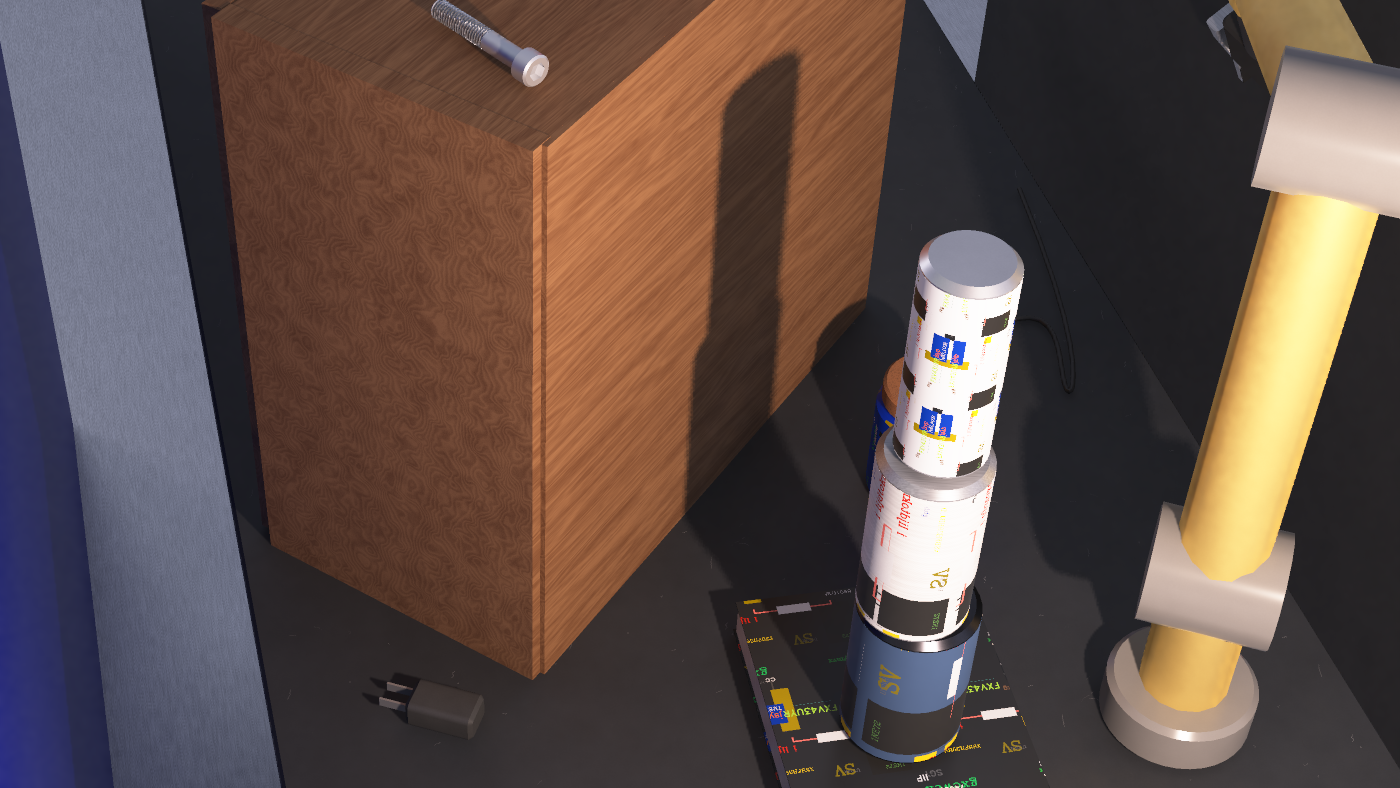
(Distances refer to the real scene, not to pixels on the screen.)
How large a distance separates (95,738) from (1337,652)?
41.65 inches

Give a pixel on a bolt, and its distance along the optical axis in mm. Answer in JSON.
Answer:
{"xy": [494, 44], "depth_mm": 1196}

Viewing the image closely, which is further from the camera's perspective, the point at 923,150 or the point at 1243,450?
the point at 923,150

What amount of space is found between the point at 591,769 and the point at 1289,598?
0.488 meters

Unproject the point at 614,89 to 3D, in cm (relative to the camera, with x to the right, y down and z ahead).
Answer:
(-4.5, -16.0, 119.6)

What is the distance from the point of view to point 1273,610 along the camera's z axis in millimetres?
1312

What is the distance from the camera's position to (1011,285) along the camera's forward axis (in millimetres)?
1130

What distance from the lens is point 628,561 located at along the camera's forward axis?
148.8 centimetres

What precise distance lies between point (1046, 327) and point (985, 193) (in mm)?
167

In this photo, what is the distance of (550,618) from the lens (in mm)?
1408

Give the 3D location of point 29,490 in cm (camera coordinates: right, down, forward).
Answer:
(-46.0, 6.6, 155.8)

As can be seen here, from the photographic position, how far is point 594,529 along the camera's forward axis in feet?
4.640

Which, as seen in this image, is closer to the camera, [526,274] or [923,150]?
[526,274]

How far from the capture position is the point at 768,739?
1404mm

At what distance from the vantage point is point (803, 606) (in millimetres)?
1454

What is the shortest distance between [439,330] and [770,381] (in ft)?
1.222

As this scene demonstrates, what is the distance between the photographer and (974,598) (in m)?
1.317

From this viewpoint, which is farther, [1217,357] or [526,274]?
[1217,357]
